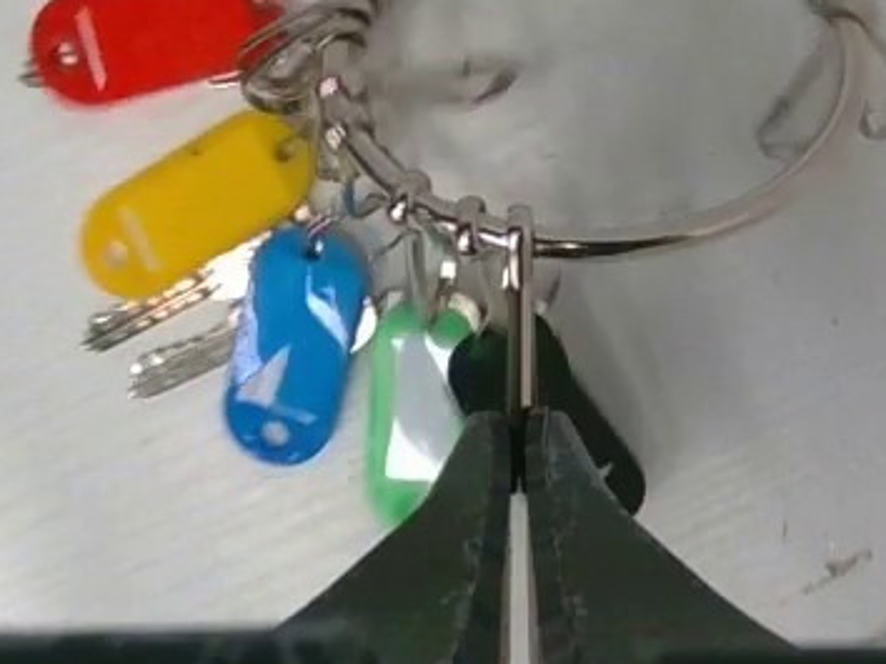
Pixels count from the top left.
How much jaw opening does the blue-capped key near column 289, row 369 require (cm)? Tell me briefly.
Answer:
The blue-capped key near column 289, row 369 has a width of 2.1 cm.
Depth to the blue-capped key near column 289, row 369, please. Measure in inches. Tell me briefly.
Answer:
Along the camera's viewing axis, the blue-capped key near column 289, row 369 is 8.1 in out.
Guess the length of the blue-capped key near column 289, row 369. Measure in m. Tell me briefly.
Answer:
The actual length of the blue-capped key near column 289, row 369 is close to 0.044 m.
